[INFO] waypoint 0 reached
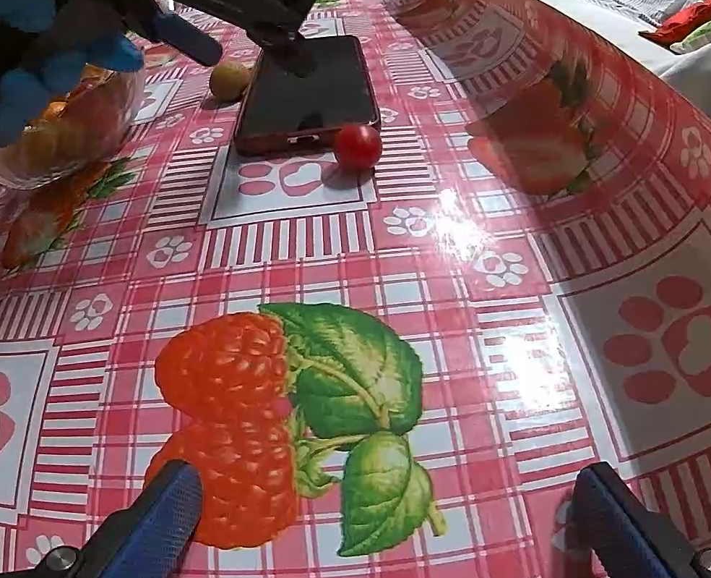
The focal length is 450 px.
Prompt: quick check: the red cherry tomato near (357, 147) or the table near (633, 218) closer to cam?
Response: The table.

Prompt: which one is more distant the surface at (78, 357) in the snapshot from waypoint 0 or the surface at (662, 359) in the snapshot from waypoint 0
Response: The surface at (78, 357) in the snapshot from waypoint 0.

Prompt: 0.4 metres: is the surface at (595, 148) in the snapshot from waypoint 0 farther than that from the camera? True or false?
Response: False.

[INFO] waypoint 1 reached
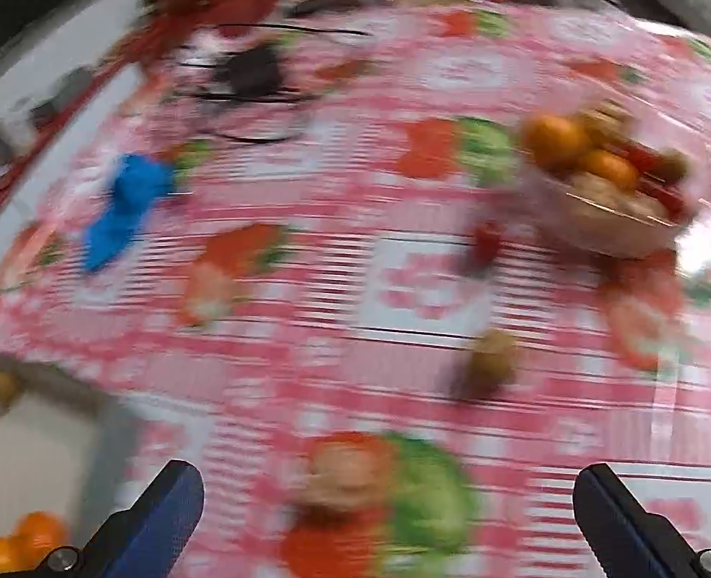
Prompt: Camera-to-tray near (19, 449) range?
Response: Roughly 0.230 metres.

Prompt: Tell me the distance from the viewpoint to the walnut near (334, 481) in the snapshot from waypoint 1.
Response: Roughly 0.158 metres.

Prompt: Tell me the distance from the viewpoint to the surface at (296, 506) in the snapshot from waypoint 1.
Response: Roughly 0.176 metres.

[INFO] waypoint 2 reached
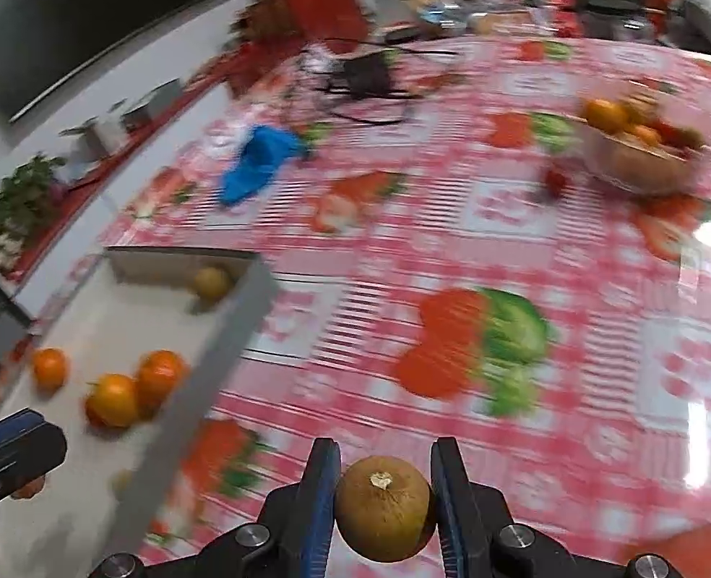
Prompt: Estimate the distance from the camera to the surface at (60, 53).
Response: Roughly 1.383 metres.

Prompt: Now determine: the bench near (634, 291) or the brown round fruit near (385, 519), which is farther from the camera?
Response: The bench.

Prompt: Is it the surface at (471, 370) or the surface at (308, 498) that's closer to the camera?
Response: The surface at (308, 498).

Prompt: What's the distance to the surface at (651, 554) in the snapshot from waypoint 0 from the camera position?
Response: Roughly 0.059 metres.

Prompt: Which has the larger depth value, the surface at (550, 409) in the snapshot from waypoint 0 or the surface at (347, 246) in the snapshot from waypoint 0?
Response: The surface at (347, 246) in the snapshot from waypoint 0.

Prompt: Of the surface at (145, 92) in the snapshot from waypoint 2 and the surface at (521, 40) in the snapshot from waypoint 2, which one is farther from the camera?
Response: The surface at (145, 92) in the snapshot from waypoint 2.

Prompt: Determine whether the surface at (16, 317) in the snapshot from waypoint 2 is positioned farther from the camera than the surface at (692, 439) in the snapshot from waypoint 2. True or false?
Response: True.

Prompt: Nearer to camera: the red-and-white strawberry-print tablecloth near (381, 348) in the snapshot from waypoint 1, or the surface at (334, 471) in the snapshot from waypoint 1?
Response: The surface at (334, 471) in the snapshot from waypoint 1.

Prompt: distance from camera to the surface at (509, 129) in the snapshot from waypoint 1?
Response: Roughly 0.292 metres.

